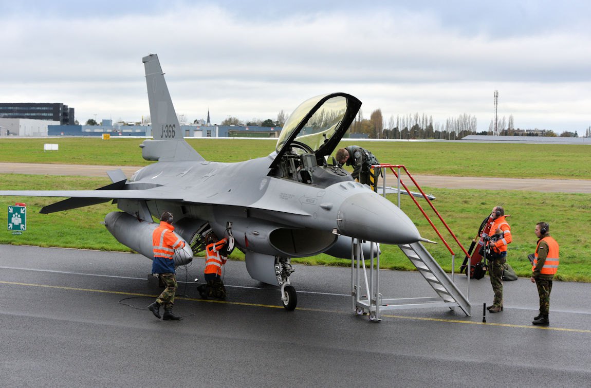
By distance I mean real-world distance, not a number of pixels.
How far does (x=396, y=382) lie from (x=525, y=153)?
63.7m

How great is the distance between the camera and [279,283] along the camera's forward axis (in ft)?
38.0

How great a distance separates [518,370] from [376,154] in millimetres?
52999

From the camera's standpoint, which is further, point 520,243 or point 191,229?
point 520,243

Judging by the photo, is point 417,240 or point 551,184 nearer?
point 417,240

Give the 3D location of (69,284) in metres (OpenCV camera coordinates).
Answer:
(-4.86, 1.95, 13.27)

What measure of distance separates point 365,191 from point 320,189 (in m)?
0.78

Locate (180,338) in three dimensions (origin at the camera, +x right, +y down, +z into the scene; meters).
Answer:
(-1.78, 2.24, 9.52)

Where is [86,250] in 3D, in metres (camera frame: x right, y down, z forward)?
(-6.05, 1.62, 17.89)

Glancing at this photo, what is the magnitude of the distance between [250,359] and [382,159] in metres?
46.7

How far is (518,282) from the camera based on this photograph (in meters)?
14.0

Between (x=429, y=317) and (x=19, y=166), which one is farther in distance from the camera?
(x=19, y=166)

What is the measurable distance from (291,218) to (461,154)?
5566 centimetres

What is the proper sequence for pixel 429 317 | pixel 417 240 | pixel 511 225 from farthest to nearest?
pixel 511 225
pixel 429 317
pixel 417 240

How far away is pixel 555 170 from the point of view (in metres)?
43.2

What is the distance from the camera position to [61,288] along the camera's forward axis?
42.4 feet

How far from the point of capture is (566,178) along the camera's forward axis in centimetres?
3881

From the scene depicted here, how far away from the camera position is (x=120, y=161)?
5062cm

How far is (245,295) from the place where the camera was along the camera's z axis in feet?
41.8

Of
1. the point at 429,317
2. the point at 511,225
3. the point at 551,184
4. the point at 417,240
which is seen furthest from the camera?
the point at 551,184

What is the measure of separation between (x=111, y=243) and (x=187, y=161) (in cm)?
465

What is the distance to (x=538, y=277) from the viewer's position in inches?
417

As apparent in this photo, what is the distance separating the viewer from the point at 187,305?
1185 cm
